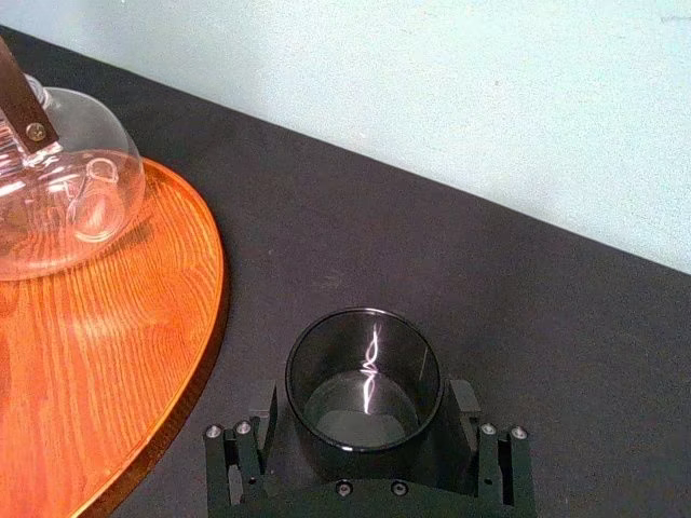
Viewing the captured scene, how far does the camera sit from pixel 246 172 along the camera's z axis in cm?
35.9

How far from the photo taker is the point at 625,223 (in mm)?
296

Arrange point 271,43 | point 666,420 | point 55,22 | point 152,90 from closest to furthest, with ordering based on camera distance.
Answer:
point 666,420 < point 271,43 < point 152,90 < point 55,22

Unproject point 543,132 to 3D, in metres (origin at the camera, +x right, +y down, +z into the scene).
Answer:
(0.132, -0.090, 0.286)

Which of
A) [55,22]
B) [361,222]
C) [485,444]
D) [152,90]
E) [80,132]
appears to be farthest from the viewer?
[55,22]

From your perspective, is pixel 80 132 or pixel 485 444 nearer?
pixel 485 444

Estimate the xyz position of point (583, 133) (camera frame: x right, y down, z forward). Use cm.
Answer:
(15.2, -8.6, 27.3)

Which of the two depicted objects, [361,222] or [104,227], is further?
[361,222]

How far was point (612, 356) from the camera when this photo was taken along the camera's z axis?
0.242 m

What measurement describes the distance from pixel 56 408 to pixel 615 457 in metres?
0.285

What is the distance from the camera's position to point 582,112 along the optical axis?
10.46 inches

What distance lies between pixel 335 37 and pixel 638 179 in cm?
23.6

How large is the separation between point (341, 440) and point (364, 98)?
0.259 m

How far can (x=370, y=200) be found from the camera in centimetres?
33.3

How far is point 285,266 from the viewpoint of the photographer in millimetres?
289

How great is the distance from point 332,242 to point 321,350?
0.390 feet

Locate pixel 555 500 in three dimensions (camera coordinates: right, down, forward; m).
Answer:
(0.096, 0.108, 0.194)

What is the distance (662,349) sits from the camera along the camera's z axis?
245 millimetres

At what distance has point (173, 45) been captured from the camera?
1.381 feet

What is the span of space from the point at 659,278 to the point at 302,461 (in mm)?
256

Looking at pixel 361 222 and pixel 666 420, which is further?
pixel 361 222

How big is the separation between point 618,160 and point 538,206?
2.49 inches

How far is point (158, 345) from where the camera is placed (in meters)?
0.245
